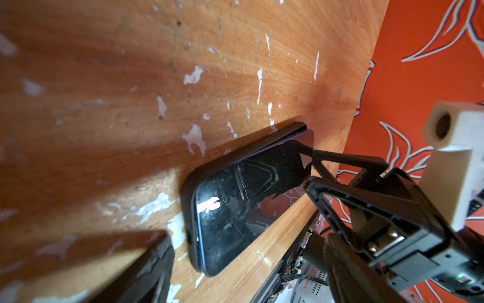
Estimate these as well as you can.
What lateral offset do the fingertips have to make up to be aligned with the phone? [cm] 0.3 to the left
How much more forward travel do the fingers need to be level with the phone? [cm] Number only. 3.0
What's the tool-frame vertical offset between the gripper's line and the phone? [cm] 0.9 up
